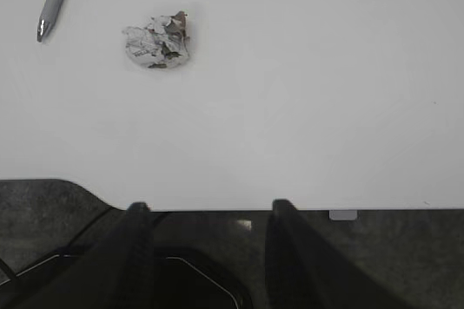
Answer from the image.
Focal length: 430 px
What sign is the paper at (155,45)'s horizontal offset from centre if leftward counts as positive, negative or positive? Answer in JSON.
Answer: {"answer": "positive"}
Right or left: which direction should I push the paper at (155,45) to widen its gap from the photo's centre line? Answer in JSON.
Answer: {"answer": "left"}
